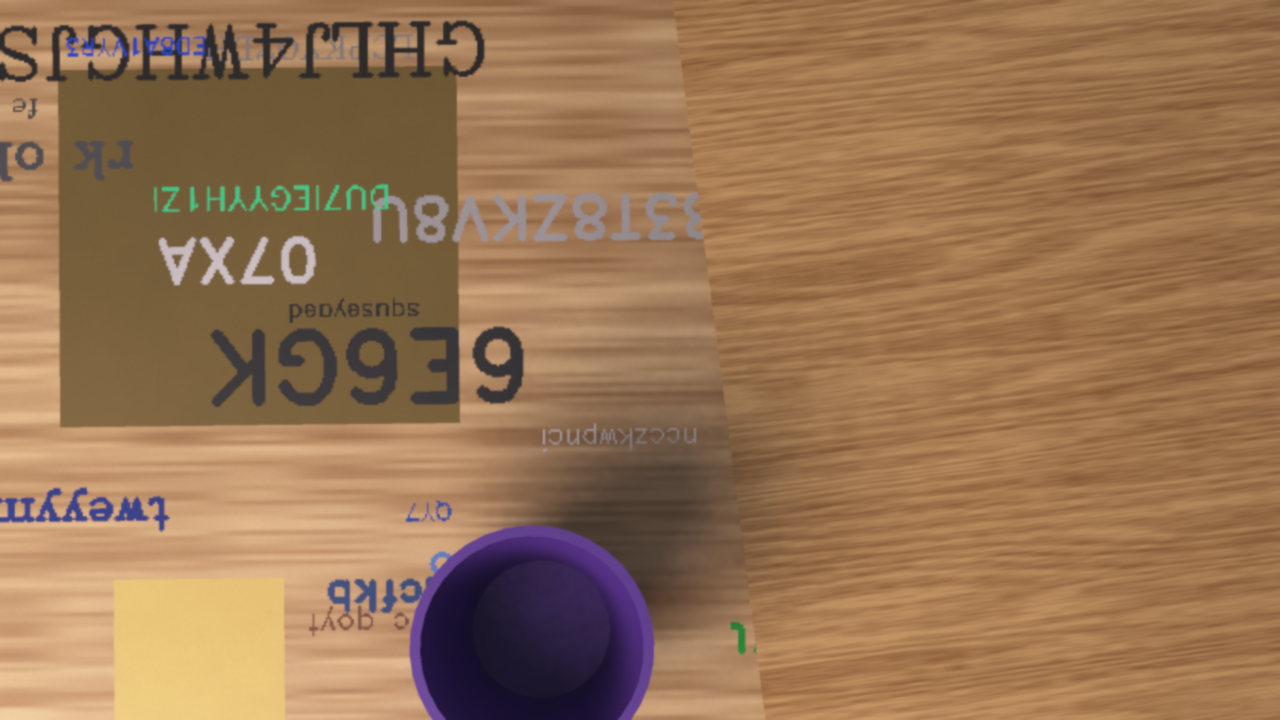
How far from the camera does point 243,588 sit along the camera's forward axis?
33.79 inches

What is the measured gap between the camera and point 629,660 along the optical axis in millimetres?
804

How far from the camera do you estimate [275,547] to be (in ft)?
2.817

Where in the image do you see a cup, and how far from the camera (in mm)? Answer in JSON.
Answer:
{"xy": [531, 631], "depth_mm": 854}

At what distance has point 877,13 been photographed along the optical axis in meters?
0.862

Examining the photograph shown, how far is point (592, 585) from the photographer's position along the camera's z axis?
854 mm

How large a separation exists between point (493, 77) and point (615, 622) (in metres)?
0.174

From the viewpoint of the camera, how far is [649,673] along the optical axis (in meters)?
0.779

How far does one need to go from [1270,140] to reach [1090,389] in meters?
0.096

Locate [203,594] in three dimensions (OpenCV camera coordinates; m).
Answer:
(-0.136, 0.073, 0.858)

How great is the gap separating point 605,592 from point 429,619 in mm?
71

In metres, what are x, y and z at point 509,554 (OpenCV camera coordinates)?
(-0.039, 0.058, 0.820)

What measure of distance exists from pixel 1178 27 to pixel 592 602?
0.256 metres

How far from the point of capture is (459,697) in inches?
31.75

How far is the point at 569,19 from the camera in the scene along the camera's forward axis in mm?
863
